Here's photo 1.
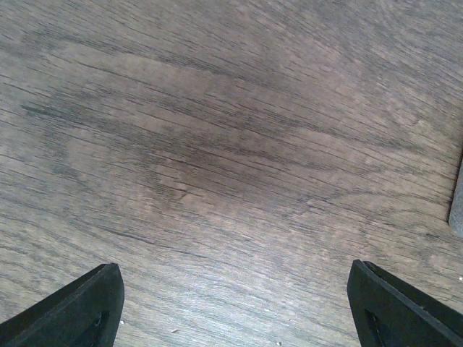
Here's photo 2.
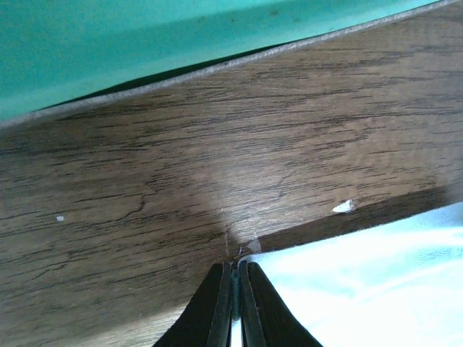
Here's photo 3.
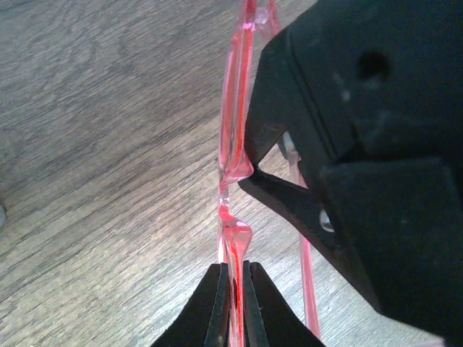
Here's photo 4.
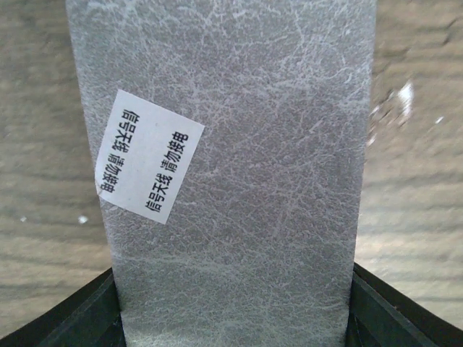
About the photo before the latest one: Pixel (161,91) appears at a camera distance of 6.8 in.
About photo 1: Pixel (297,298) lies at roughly 5.8 in from the camera.
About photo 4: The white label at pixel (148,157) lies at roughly 2.5 in from the camera.
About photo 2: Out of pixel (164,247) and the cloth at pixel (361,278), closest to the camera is pixel (164,247).
